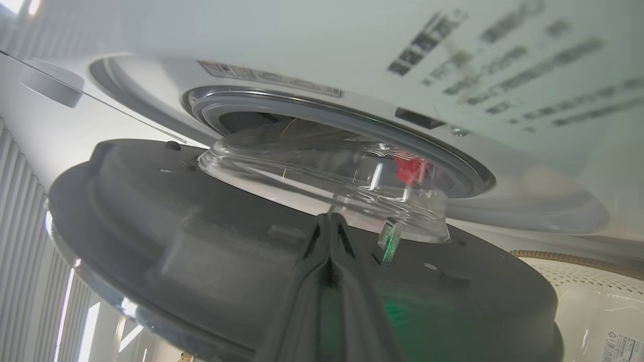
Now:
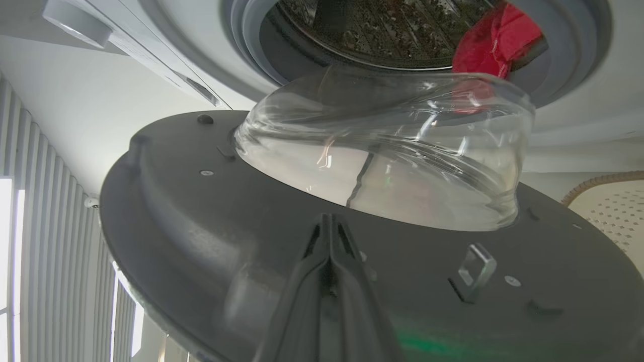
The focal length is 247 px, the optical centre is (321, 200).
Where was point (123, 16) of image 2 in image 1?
[90, 96]
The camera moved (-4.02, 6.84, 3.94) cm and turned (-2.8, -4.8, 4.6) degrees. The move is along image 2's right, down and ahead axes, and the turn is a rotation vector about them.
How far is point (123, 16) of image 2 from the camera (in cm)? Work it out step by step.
In image 1: (90, 96)
Lens distortion: too large to triangulate
Estimated depth ≈ 21.3 cm
